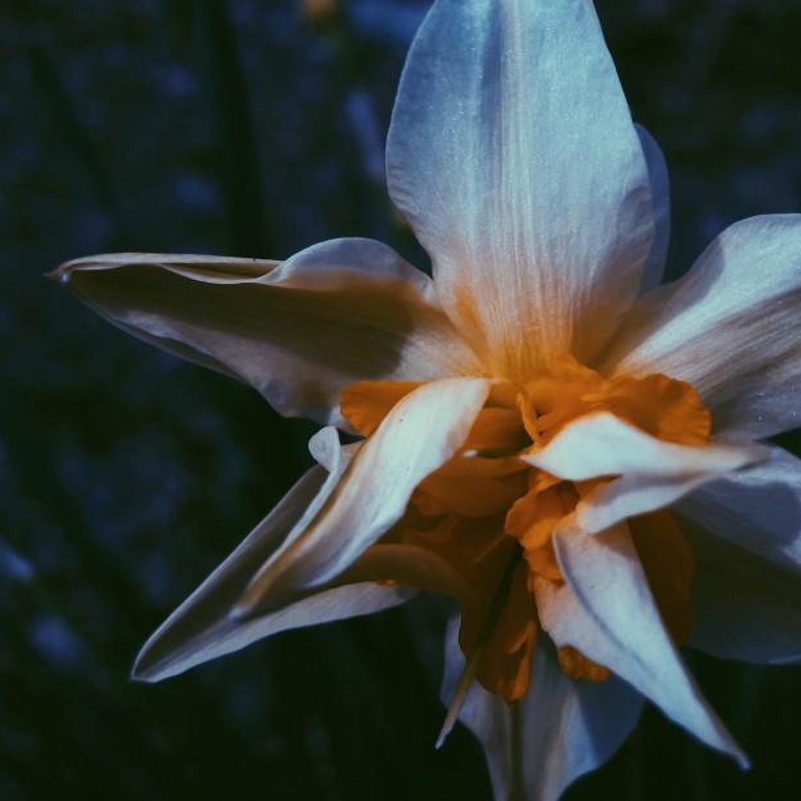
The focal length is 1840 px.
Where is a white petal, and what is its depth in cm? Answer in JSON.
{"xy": [283, 317], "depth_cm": 15.6}
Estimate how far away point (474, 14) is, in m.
0.15
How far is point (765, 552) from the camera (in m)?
0.15
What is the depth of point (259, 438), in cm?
19.9
